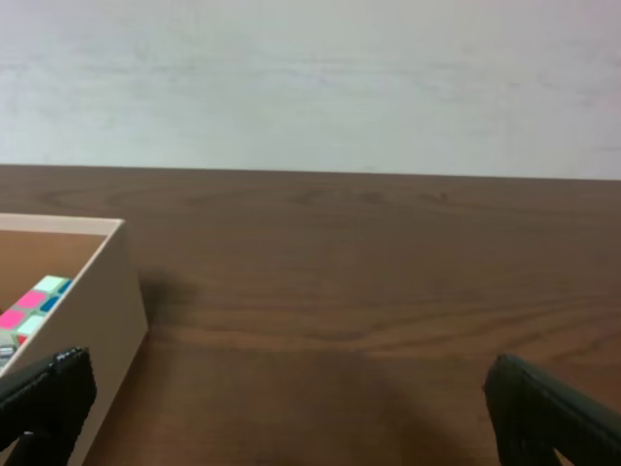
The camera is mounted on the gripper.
How much farther away does the spot at pixel (13, 273) sit than the spot at pixel (608, 440)? In inches, please.
=> 9.8 inches
Say the depth of the spot at pixel (462, 27). In inches, please.
=> 20.3 inches
When you look at this photo, can you tell me which of the two, the spot at pixel (459, 53) or the spot at pixel (541, 282), is positioned farther away from the camera that took it?
=> the spot at pixel (459, 53)
Give me the range from the camera to the spot at pixel (546, 286). In inches, please.
=> 15.6 inches
What depth does the camera see the spot at pixel (403, 297) at? In inches, please.
=> 14.9 inches
In three-dimensional space, how far apart are the spot at pixel (459, 53) and the spot at pixel (541, 282)? In inches, please.
=> 11.8 inches
